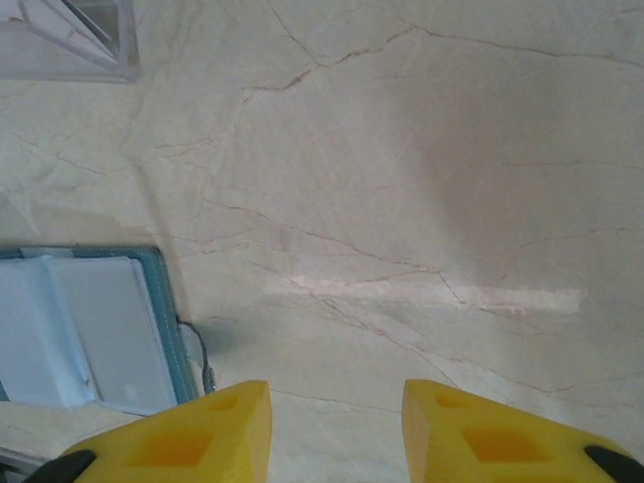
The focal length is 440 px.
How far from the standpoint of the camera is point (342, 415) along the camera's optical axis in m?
0.209

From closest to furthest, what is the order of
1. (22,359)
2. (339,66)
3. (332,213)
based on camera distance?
1. (339,66)
2. (332,213)
3. (22,359)

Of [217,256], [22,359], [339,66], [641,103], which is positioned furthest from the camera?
[22,359]

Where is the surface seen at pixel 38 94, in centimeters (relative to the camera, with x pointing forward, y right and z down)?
(21.3, -13.8, -7.1)

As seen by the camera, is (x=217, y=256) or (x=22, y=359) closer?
(x=217, y=256)

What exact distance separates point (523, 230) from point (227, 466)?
0.127m

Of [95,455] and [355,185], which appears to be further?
[355,185]

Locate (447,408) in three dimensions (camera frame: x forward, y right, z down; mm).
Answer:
(75, 21, 29)

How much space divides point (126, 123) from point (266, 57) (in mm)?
78

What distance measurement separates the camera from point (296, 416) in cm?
22.0

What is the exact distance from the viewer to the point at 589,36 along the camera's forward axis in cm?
12.6

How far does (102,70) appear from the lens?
194 mm

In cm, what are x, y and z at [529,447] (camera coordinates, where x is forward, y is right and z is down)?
(6.7, 3.2, 3.2)

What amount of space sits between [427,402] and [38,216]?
9.61 inches

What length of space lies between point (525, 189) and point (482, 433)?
101 mm

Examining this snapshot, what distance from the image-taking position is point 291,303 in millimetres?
198

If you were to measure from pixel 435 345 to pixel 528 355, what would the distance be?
0.035m

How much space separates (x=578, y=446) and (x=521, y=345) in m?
0.111

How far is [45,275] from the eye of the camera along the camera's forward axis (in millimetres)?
243

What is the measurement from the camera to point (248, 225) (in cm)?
19.3

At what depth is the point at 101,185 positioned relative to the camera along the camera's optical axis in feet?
0.713

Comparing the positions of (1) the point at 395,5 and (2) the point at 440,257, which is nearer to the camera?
(1) the point at 395,5

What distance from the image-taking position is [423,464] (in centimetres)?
7.4
